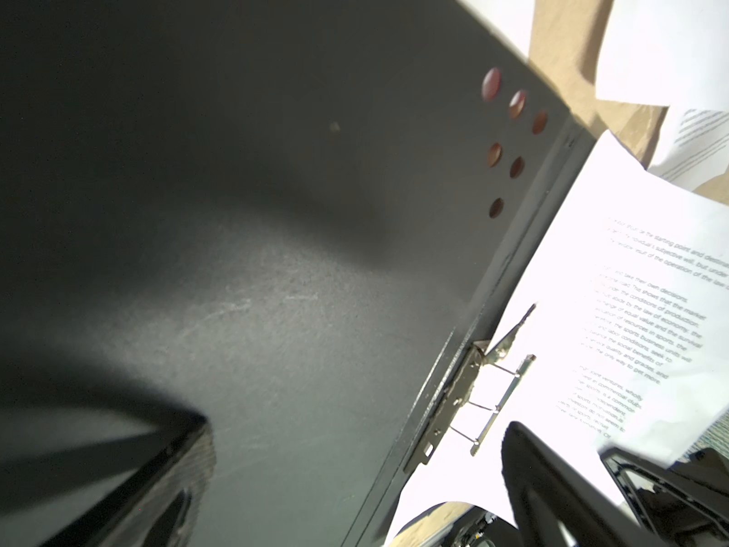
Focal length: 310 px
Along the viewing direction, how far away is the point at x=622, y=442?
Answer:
Approximately 24.1 centimetres
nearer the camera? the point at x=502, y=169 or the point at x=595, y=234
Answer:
The point at x=502, y=169
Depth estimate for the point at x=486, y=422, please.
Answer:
Approximately 23.0 centimetres
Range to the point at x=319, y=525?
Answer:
Approximately 16.0 centimetres
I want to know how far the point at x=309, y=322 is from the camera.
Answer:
Approximately 8.8 centimetres
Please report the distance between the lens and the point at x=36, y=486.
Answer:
Approximately 6.7 centimetres
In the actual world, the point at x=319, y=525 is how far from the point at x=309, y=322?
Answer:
Approximately 12.9 centimetres
